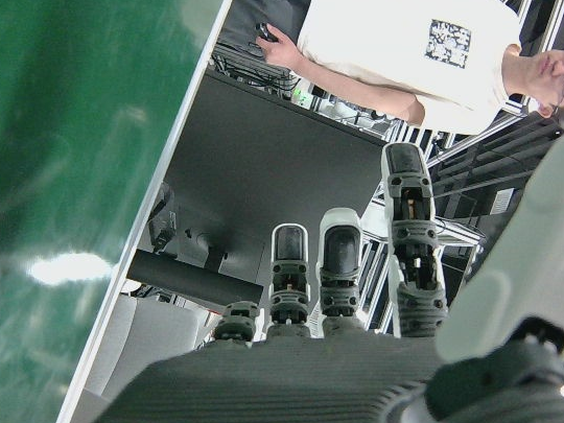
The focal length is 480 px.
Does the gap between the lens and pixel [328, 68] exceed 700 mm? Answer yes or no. yes
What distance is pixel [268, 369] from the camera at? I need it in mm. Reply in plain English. 86 mm.
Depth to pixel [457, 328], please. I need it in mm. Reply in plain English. I'd estimate 76 mm.
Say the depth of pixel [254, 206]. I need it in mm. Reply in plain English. Around 588 mm.
